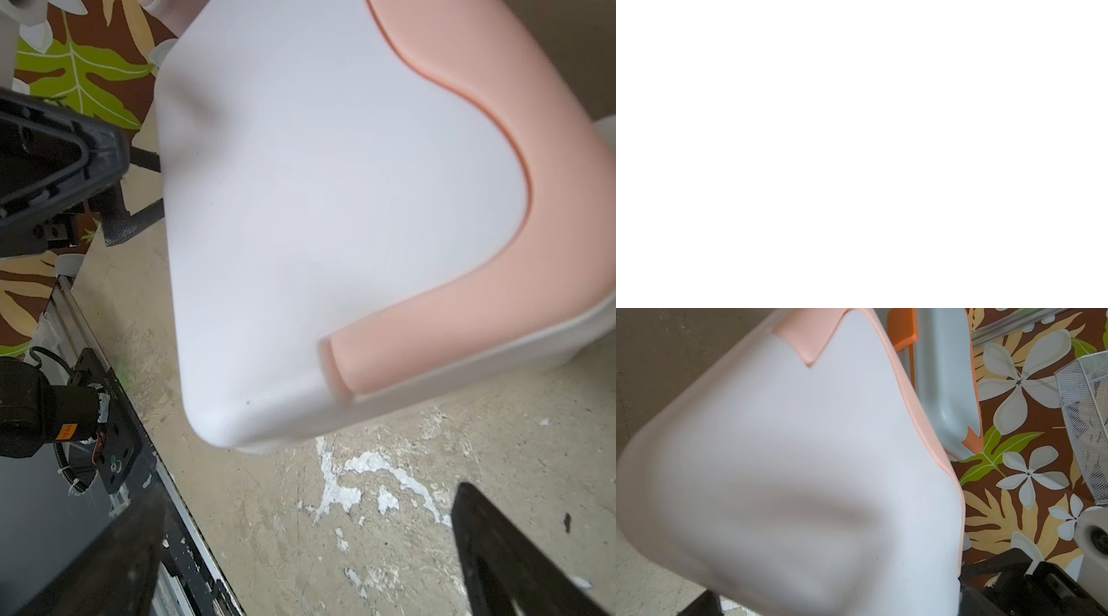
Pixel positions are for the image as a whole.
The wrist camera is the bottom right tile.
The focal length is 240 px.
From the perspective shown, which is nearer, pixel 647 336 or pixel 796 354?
pixel 796 354

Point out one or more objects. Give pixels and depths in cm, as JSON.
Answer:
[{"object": "kit", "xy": [796, 478], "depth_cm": 8.1}]

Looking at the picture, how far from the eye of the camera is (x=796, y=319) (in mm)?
88

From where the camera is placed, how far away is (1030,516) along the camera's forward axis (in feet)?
2.137

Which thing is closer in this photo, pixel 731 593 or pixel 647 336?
pixel 731 593

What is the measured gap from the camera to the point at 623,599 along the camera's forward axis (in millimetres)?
144

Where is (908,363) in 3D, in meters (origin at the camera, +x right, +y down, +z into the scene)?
(0.046, -0.093, 0.252)

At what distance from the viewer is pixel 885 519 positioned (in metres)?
0.119

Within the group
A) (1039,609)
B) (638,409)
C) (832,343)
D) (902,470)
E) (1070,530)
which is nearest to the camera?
(832,343)

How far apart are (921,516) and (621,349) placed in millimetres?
237

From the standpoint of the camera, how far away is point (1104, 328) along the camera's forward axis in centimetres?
61.4

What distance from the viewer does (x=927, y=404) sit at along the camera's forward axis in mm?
233

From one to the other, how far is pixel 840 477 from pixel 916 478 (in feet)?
0.208

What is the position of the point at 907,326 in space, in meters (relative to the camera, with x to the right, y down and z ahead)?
(0.045, -0.128, 0.252)

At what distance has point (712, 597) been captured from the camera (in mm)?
84

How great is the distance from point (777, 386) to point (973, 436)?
0.272 meters

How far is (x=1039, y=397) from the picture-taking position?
0.670 meters

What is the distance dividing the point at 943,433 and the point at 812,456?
0.193 metres
